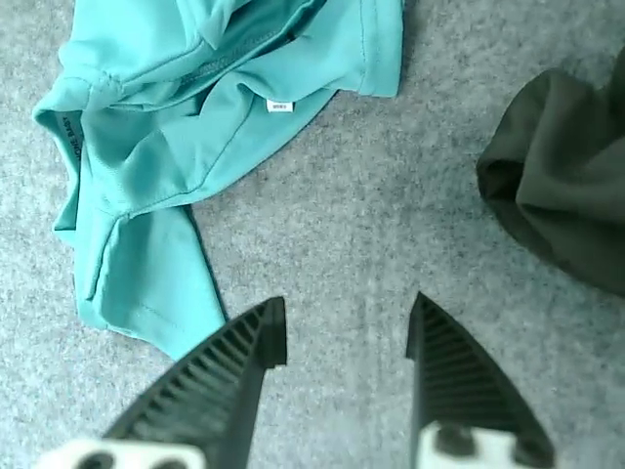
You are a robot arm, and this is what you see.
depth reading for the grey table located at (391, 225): 205 millimetres
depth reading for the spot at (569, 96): 171 millimetres
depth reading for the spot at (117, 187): 211 millimetres
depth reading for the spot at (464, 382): 93 millimetres
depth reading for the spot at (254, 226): 220 millimetres
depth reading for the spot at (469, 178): 197 millimetres
